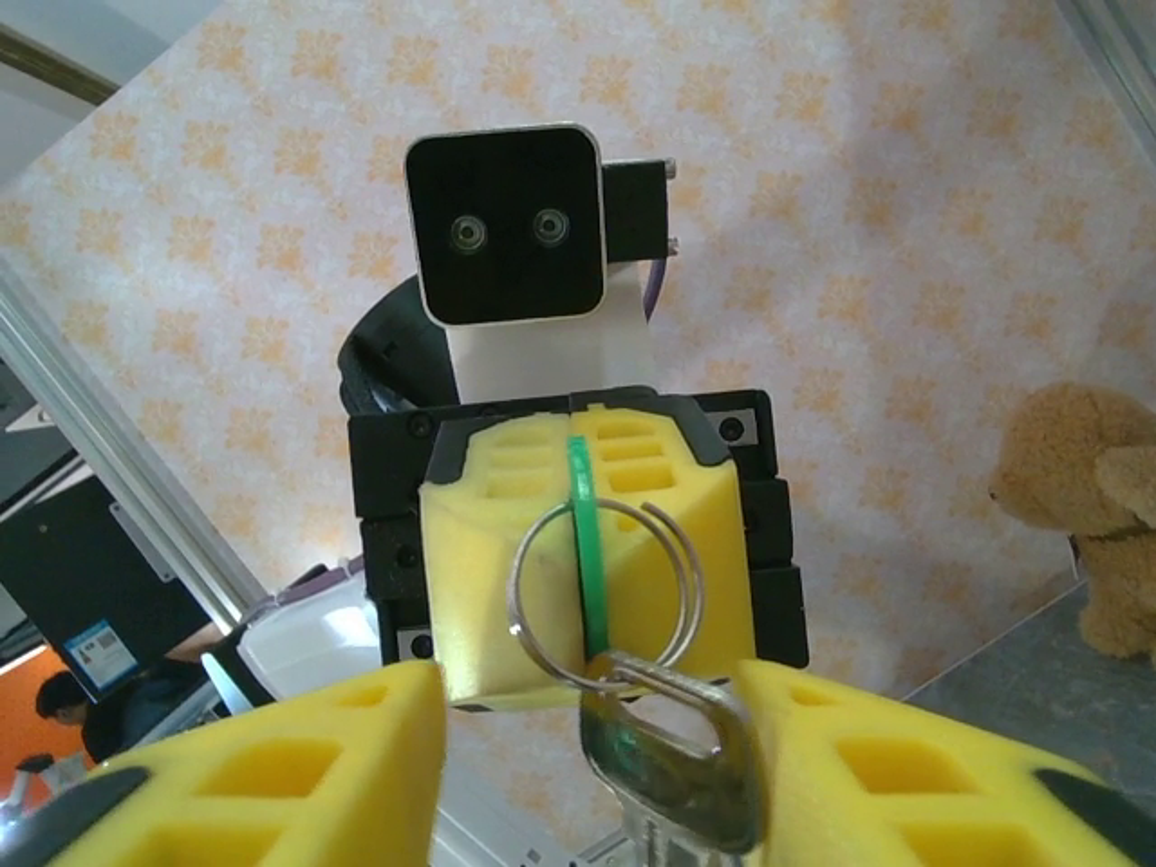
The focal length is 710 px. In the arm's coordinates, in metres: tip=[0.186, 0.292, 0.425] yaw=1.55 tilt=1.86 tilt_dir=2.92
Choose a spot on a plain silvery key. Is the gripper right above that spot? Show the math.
Plain silvery key: at (685, 788)
Going straight down, the gripper lands at: (588, 693)
Gap right in the image ~ 0.006 m
Gap up in the image ~ -0.014 m
Image right, in the arm's axes = (cos(yaw), sin(yaw)) = (cos(1.55), sin(1.55)) = (0.021, 1.000)
Image up, in the arm's axes = (-sin(yaw), cos(yaw)) = (-1.000, 0.021)
Move = gap right * image right + gap up * image up = 0.006 * (0.021, 1.000) + (-0.014) * (-1.000, 0.021) = (0.014, 0.006) m
New position = tip + move = (0.186, 0.292) + (0.014, 0.006) = (0.200, 0.298) m
Length of the move = sqrt(0.014**2 + 0.006**2) = 0.015 m
Lined up (within 0.02 m)? 0.015 < 0.02, so yes
